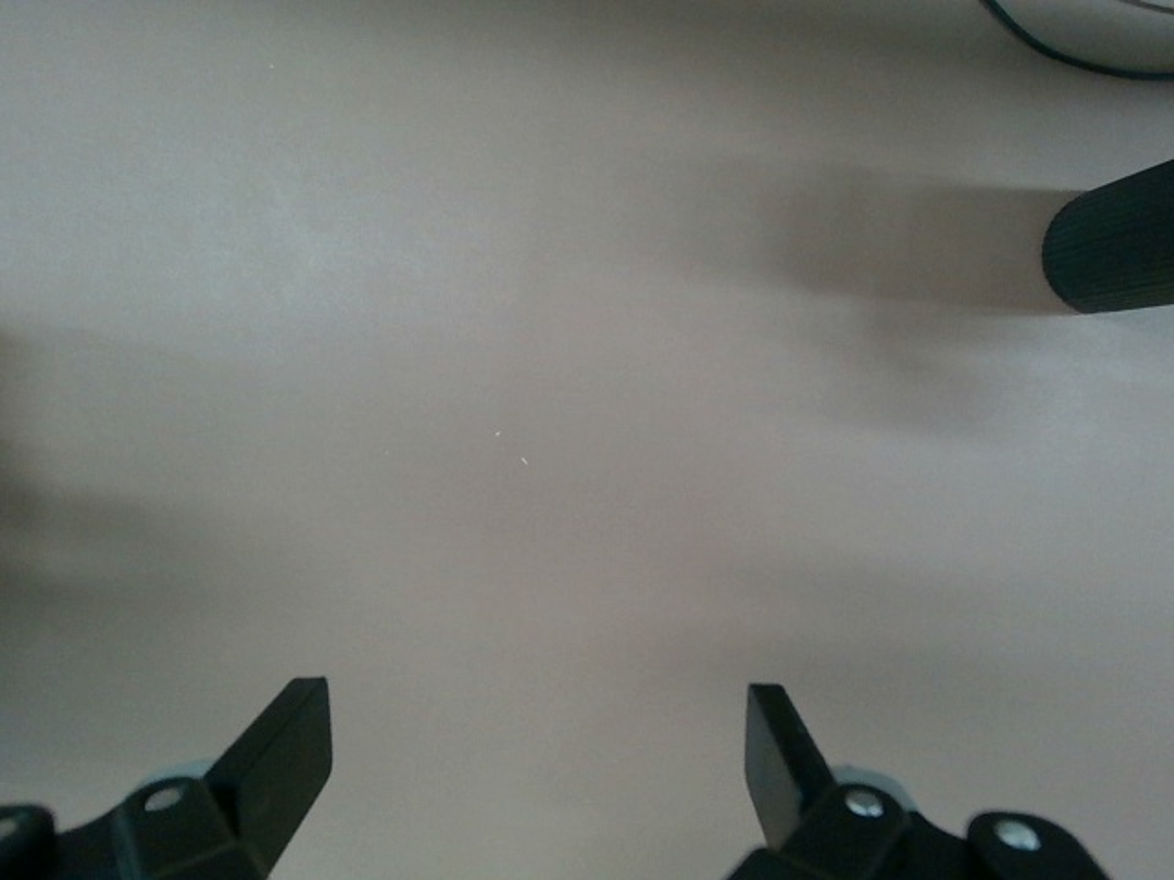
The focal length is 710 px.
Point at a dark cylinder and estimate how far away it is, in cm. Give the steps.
Location: (1110, 239)
Edge pixels: (1107, 184), (1107, 310)
Size in pixels = 310 − 184 = 126 px
True size ≈ 8.8 cm
Depth = focal length × true size ÷ size in pixels = 710 × 8.8 ÷ 126 = 49.6 cm
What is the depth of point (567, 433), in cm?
56.6
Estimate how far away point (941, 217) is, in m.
0.549
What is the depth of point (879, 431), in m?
0.566
